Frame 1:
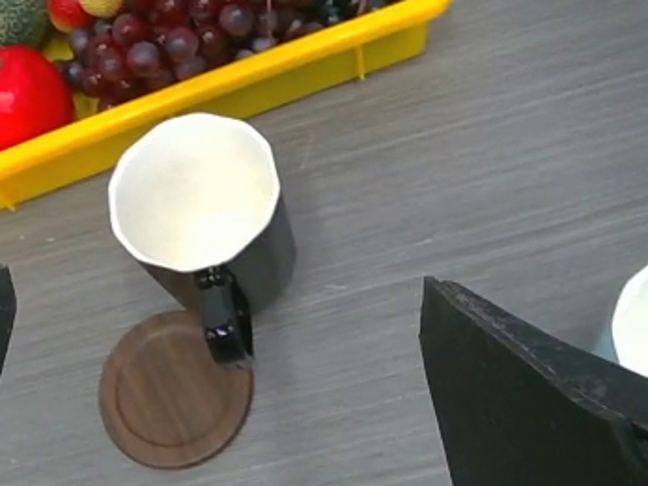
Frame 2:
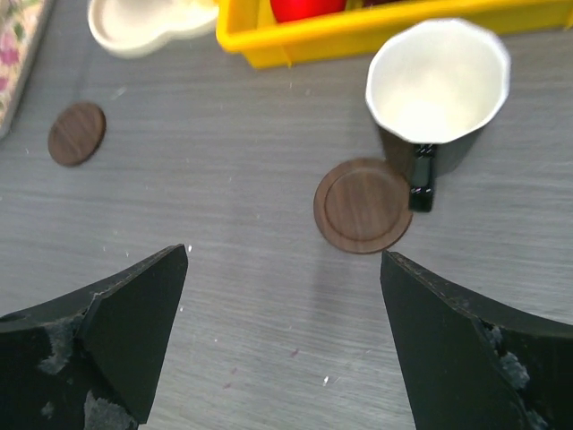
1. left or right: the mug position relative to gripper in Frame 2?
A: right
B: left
A
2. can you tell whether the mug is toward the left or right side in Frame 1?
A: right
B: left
B
